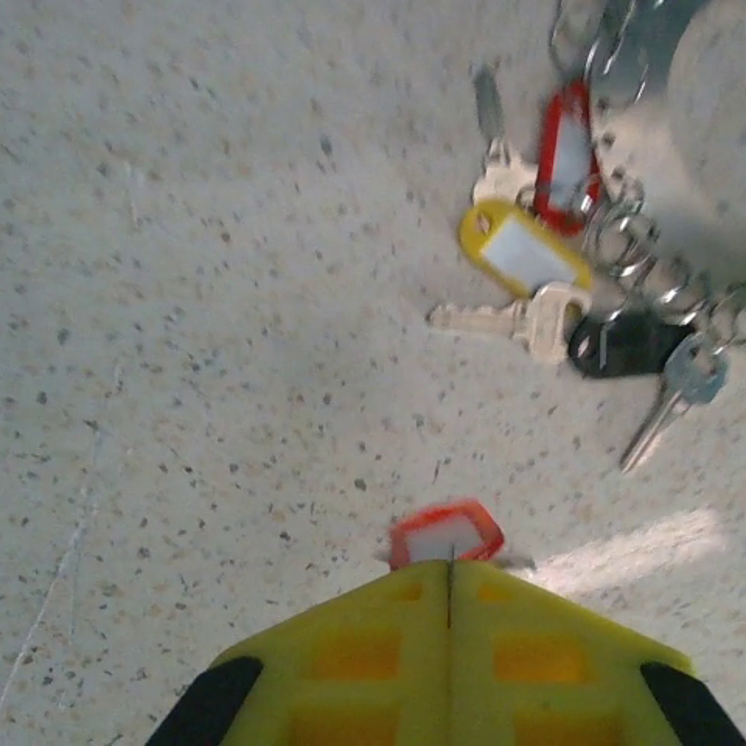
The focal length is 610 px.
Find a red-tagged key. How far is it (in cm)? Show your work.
Position in the image: (568, 179)
Endpoints: (560, 232), (582, 82)
Size in pixels = √((582 - 560)² + (232 - 82)²) = 152 px
True size ≈ 5.0 cm
Distance = focal length × true size / size in pixels = 610 × 5.0 / 152 = 20.1 cm
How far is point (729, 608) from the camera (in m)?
0.217
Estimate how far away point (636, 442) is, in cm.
20.7
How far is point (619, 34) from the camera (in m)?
0.195
